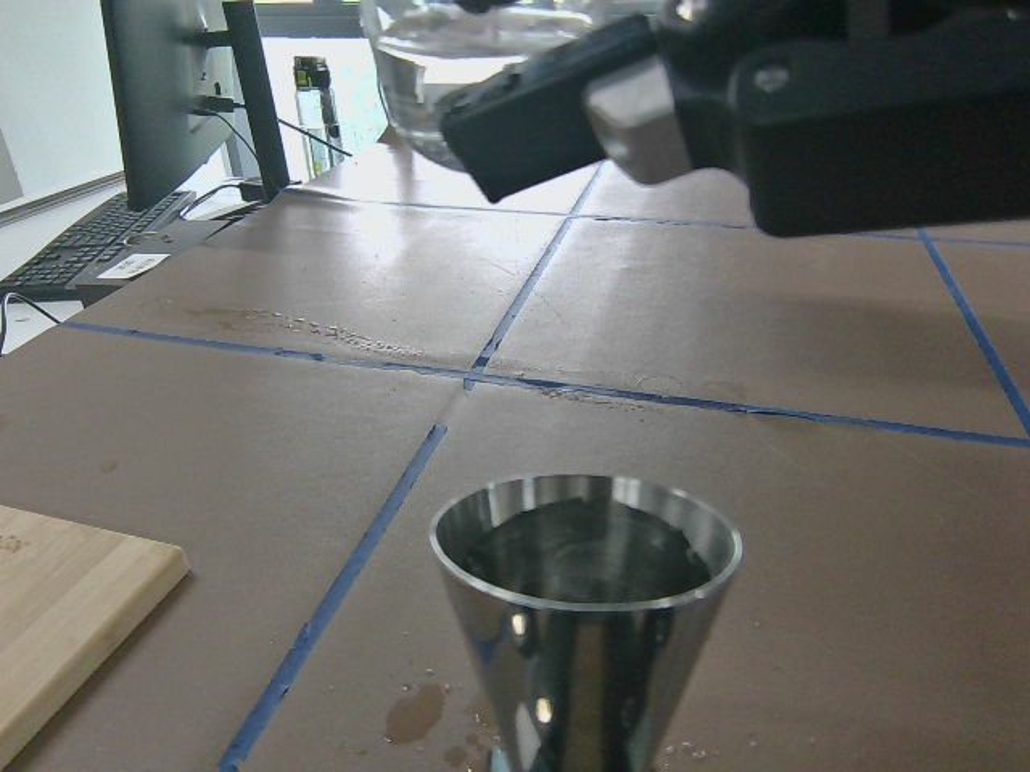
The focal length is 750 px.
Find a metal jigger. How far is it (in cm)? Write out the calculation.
Location: (585, 676)
Endpoints: (461, 624), (710, 624)
Apparent size = 710 - 461 = 249 px
Actual size ~ 4.4 cm
Depth = focal length * actual size / apparent size = 750 * 4.4 / 249 = 13.3 cm
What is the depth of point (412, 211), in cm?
94.6
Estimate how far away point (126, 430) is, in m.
0.54
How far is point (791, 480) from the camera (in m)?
0.47
